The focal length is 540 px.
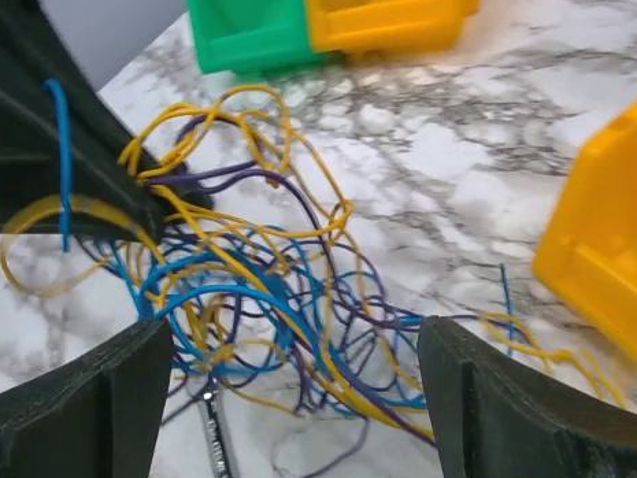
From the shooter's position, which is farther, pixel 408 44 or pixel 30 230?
pixel 408 44

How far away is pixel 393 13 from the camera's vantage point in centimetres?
39.9

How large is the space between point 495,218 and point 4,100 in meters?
0.247

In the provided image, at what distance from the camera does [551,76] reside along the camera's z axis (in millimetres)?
355

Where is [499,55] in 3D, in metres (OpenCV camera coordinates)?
(0.129, -0.131, 0.388)

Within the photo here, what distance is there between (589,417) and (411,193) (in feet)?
0.899

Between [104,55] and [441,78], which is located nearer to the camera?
[441,78]

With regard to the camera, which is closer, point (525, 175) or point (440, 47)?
point (525, 175)

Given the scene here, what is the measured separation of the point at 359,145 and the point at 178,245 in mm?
239

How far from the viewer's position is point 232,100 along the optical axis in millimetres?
500

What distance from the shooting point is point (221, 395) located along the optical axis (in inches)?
12.28

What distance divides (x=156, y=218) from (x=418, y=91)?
28.8 centimetres

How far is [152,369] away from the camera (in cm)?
12.7

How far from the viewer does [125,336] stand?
0.405 ft

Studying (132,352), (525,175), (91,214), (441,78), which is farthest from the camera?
(441,78)

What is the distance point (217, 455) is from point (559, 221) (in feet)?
0.690

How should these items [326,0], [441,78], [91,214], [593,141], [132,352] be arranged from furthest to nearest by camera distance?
[326,0] → [441,78] → [593,141] → [91,214] → [132,352]

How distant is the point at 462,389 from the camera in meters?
0.106

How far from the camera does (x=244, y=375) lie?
311 mm

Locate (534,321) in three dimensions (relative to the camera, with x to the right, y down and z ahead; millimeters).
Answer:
(106, 40, 263)

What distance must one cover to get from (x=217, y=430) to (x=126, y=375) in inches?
8.02

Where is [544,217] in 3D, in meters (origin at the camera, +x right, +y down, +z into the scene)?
(0.124, -0.012, 0.295)

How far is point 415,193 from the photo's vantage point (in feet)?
1.124
